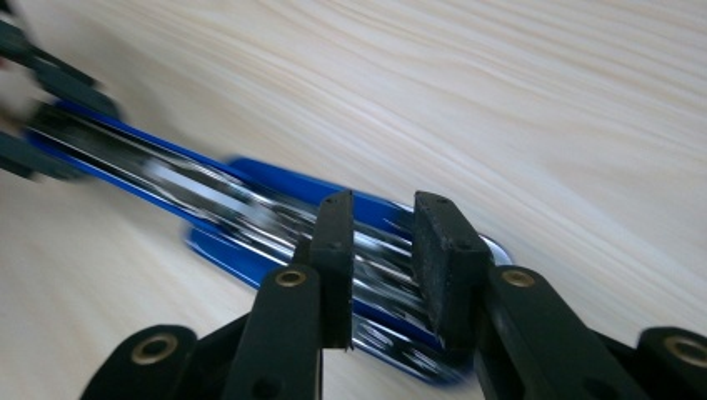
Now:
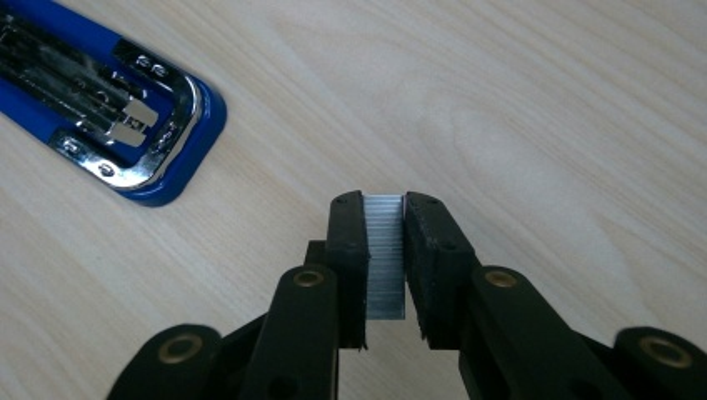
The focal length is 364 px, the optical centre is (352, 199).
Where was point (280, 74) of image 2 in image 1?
[574, 225]
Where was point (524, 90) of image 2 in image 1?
out of view
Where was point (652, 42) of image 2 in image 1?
out of view
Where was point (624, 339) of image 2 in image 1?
on the gripper
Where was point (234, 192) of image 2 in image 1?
hidden
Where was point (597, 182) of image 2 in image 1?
out of view
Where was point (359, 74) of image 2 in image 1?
[674, 220]
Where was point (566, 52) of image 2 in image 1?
out of view
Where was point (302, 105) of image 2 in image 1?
[613, 261]
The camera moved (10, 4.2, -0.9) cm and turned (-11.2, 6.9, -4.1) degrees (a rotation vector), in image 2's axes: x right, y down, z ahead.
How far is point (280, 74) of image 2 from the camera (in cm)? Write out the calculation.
In image 1: (574, 225)
Lens distortion: small
Corrected for the turn = (574, 225) rotated by (11.2, -6.9, 4.1) degrees = (518, 168)
Disparity in x = 518 - 280 = 238 px
Pixels from centre = 518 - 352 = 166 px
Depth = (focal length * move right - pixels from centre * move ahead) / disparity = (364 * 10 - 166 * (-0.9)) / 238 = (3640 - (-149.4)) / 238 = 3789.4 / 238 = 15.9 cm
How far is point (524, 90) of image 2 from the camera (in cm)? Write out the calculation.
In image 1: out of view, so can't triangulate
Depth: about 15.1 cm
